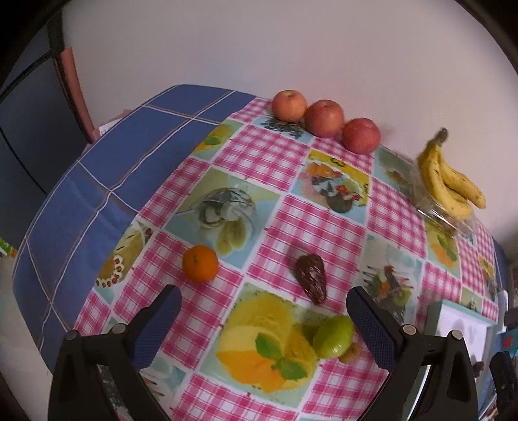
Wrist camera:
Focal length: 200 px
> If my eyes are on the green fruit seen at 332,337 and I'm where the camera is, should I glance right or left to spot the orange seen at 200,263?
Left.
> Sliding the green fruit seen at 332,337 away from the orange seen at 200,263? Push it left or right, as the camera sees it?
Right.
